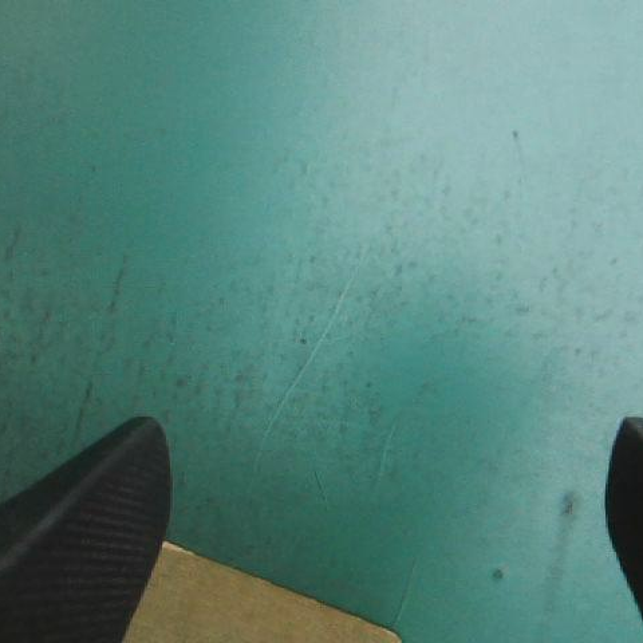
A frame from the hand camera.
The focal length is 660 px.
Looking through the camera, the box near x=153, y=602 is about 26.1cm away.
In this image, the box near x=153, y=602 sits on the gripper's left.
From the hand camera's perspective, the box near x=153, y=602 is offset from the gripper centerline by 13.3cm down.
